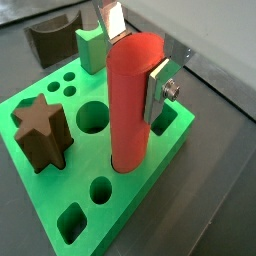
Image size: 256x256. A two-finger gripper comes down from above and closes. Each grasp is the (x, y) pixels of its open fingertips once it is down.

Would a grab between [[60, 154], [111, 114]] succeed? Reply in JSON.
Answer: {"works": false, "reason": "finger_hits_object"}

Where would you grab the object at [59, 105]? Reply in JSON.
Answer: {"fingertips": [[14, 157], [73, 117]]}

